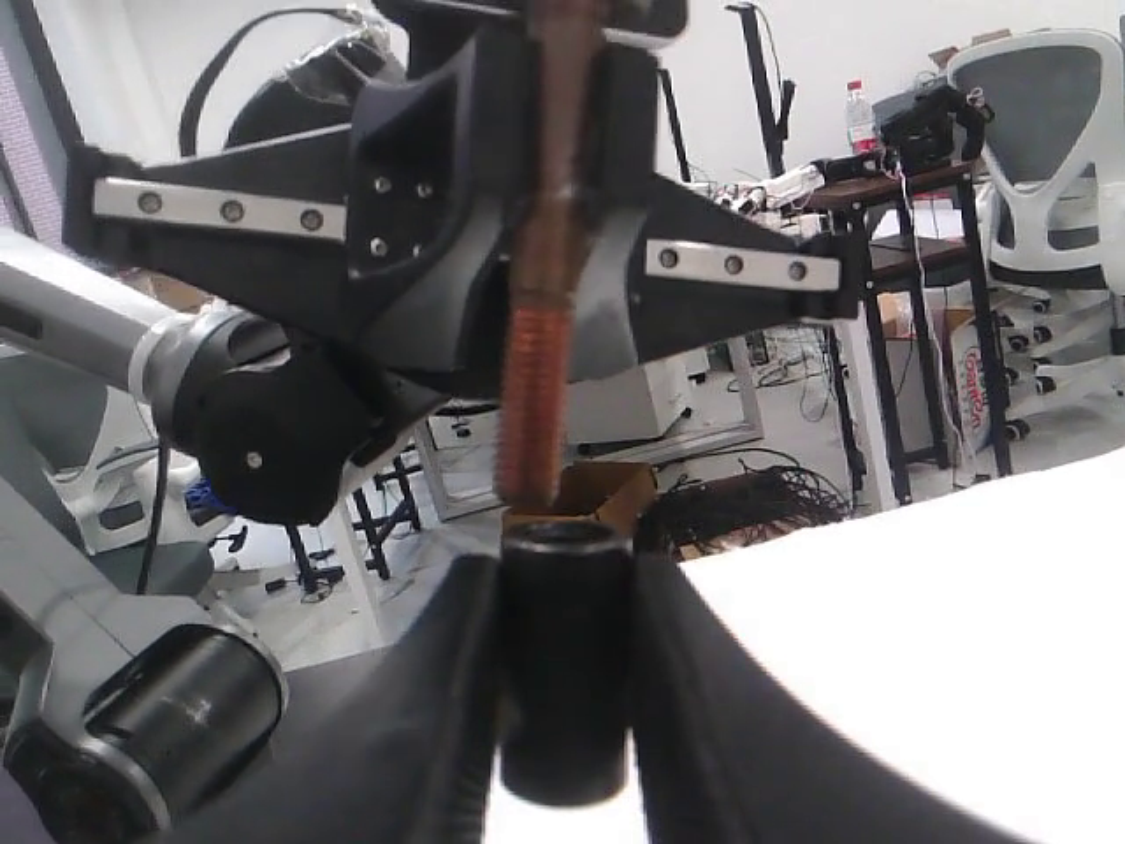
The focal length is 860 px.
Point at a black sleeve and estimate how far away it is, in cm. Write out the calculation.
Pixel: (563, 660)
Opposite edges: (566, 521), (566, 806)
Size in the image = 806 - 521 = 285 px
Real size: about 3.4 cm
Depth = focal length * real size / size in the image = 860 * 3.4 / 285 = 10.3 cm
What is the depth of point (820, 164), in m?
2.012
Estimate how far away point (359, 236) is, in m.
0.170
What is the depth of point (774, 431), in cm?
289.9
